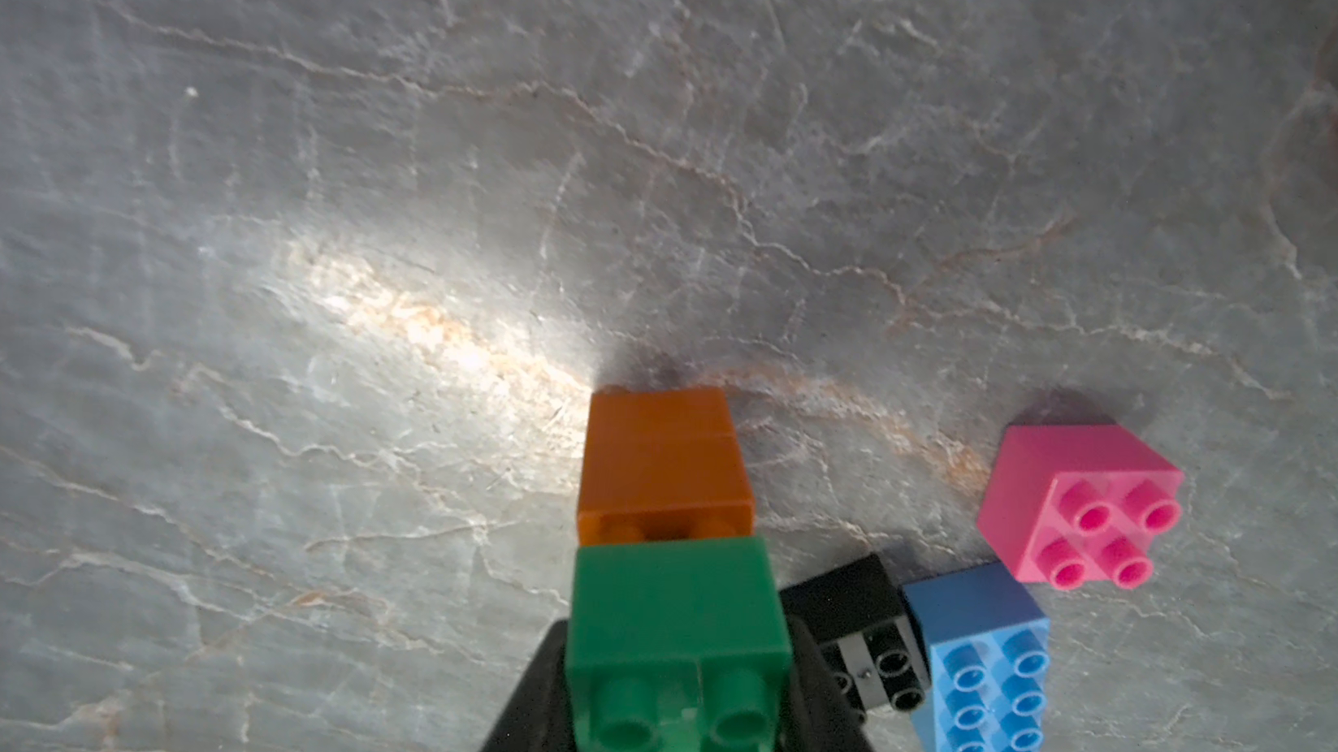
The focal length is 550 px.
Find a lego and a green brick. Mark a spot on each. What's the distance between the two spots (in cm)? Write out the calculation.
Lego: at (976, 611), depth ≈ 15.0 cm
Green brick: at (677, 635), depth ≈ 7.7 cm
Gap in the image plane ≈ 8.8 cm
Depth gap = 15.0 - 7.7 = 7.3 cm
Distance = sqrt(gap in the image plane^2 + depth gap^2) = sqrt(8.8^2 + 7.3^2) = 11.4 cm
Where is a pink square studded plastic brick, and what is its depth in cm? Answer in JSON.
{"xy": [1079, 499], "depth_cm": 12.4}
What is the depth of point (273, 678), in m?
0.158
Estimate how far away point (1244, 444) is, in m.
0.149
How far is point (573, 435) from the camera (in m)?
0.131
